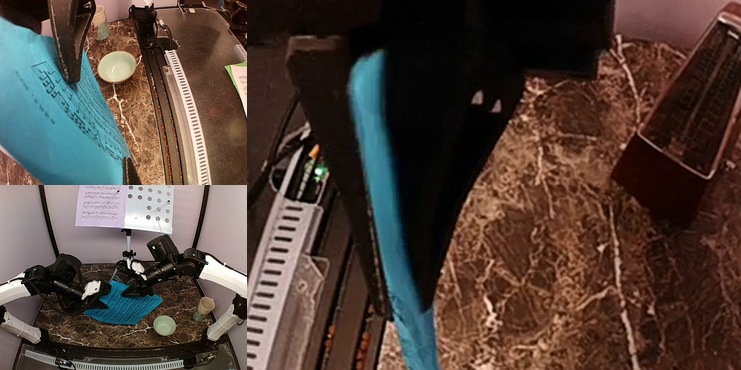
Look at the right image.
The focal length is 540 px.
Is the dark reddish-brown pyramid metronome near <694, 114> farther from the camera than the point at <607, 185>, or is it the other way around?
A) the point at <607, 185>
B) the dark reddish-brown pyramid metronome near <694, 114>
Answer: A) the point at <607, 185>
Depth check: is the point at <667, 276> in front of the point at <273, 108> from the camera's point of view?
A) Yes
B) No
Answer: A) Yes
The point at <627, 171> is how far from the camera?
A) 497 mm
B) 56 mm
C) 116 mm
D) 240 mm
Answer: A) 497 mm
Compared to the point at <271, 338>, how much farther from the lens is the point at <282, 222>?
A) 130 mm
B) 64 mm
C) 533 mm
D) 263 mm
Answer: B) 64 mm
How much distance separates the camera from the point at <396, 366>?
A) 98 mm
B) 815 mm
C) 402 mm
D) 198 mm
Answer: C) 402 mm
